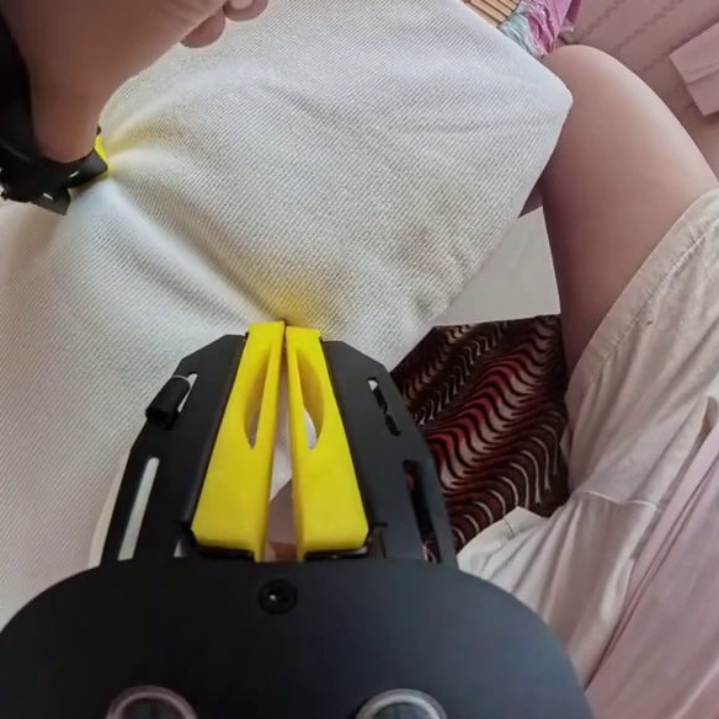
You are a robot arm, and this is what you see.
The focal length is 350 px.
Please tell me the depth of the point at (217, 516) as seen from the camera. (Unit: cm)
6.2 centimetres
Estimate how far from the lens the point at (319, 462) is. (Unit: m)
0.078 metres
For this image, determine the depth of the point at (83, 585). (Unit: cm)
4.0 centimetres
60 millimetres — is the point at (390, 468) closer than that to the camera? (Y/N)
N
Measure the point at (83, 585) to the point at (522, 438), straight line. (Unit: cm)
31.3 centimetres
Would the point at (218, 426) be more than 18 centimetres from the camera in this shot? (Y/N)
N
